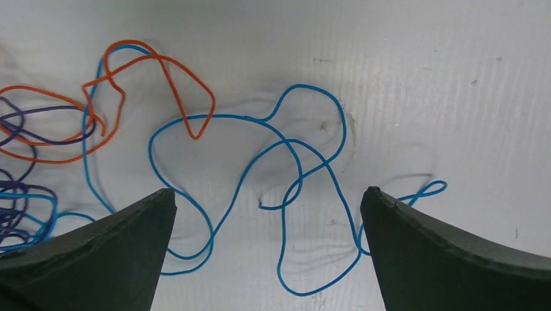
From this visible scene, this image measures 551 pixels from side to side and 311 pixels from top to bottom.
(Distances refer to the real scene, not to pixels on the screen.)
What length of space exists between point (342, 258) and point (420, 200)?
0.062 m

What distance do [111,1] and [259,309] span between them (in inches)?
8.26

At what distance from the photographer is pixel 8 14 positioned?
0.170 metres

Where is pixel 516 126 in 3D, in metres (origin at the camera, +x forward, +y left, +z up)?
(0.187, -0.140, 0.017)

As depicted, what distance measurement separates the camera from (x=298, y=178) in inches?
7.69

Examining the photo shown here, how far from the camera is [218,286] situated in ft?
0.705

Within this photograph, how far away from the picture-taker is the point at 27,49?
0.175 m

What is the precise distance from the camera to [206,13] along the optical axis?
6.72 inches

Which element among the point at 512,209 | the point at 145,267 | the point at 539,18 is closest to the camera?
the point at 145,267

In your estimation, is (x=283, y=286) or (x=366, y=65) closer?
(x=366, y=65)

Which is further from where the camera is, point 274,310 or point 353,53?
point 274,310

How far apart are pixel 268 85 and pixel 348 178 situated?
0.073m

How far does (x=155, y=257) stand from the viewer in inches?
4.83

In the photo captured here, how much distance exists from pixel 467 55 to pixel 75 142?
0.230 m

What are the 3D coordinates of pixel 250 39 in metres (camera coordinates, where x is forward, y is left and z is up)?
(0.174, 0.013, 0.063)

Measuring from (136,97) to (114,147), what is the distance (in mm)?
34

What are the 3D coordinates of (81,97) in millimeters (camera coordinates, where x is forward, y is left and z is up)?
(182, 111, 33)

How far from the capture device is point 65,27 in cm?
17.2

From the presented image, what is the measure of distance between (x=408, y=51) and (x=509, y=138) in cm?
8.1

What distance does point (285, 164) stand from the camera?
193mm

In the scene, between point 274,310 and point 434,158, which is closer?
point 434,158

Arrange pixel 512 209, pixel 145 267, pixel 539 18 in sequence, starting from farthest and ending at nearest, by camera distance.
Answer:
pixel 512 209, pixel 539 18, pixel 145 267

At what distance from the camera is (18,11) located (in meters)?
0.170
